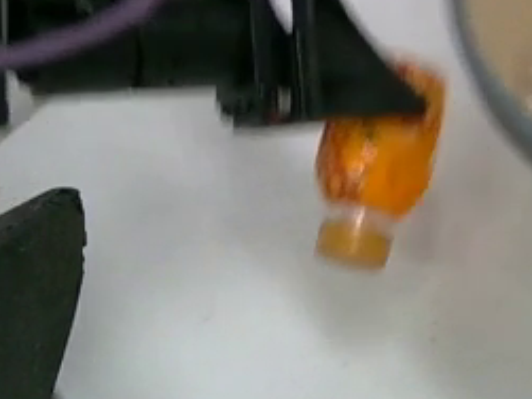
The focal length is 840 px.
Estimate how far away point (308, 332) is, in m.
0.548
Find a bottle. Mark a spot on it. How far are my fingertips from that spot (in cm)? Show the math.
Where the fingertips would meet: pixel (326, 201), depth ≈ 14.9 cm
Bottle: pixel (374, 166), depth ≈ 43.5 cm
Ahead = object depth - fingertip depth = 43.5 - 14.9 = 28.6 cm
Right of the fingertips ≈ 1.5 cm
Down from the fingertips ≈ 1.9 cm
Distance = sqrt(ahead^2 + right^2 + down^2) = sqrt(28.6^2 + 1.5^2 + 1.9^2) = 28.7 cm
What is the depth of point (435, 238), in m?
0.555
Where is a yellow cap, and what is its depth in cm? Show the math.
Position in the image: (359, 245)
Edges: (318, 233), (389, 249)
Size in the image = sqrt((389 - 318)^2 + (249 - 233)^2) = 73 px
Physical size ≈ 3.9 cm
Depth = focal length * physical size / size in the image = 840 * 3.9 / 73 = 44.9 cm
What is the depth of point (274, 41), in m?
0.403
